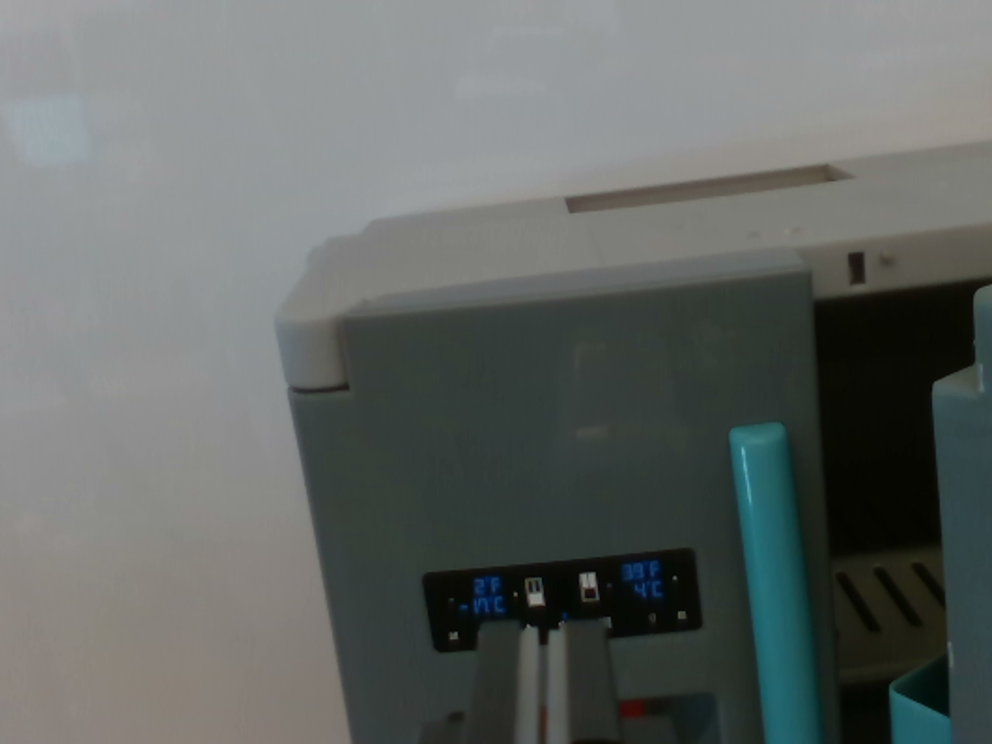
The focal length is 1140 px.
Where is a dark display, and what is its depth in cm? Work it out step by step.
Pixel: (563, 597)
Edges: (429, 614), (697, 588)
Apparent span = √((697 - 429)² + (614 - 588)²) = 269 px
Physical span ≈ 8.9 cm
Distance = focal length × physical span / apparent span = 1140 × 8.9 / 269 = 37.7 cm
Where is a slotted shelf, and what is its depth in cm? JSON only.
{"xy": [886, 597], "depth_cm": 48.9}
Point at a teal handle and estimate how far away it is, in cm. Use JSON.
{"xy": [779, 587], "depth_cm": 36.4}
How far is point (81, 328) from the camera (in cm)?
59.4
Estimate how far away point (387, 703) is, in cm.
38.4
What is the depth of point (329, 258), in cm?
45.8
